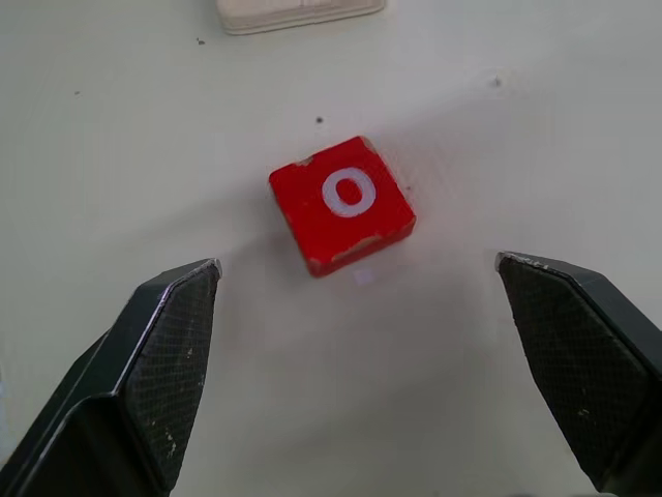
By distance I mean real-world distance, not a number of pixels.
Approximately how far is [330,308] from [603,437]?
6.6cm

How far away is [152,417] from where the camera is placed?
0.062 m

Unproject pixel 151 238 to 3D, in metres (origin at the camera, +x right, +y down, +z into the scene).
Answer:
(-0.052, -0.003, 0.121)

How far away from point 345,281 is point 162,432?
0.063 metres

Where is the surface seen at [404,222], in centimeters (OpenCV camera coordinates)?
(2.1, -0.7, 10.8)

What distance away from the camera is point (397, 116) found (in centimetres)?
13.5

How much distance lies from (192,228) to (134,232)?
1.8 cm

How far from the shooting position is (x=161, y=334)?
0.222 ft

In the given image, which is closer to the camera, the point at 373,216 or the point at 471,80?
the point at 373,216

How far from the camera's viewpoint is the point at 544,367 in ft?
0.261

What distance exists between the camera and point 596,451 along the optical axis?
6.6 cm

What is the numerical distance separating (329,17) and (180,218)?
0.303 feet

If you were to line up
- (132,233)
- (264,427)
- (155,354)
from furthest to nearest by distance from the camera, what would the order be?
(132,233), (264,427), (155,354)

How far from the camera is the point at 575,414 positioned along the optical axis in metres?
0.071

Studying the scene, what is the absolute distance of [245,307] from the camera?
0.112 meters

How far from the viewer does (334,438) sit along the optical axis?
96 mm

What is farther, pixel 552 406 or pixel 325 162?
pixel 325 162

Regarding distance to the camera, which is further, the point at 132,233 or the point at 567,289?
the point at 132,233

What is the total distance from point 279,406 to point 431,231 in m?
0.064

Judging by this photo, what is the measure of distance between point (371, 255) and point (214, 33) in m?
0.102

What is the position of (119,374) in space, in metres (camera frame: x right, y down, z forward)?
(-0.029, 0.018, 0.058)

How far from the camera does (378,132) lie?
0.133 metres

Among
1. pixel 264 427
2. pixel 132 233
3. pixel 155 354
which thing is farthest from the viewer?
pixel 132 233
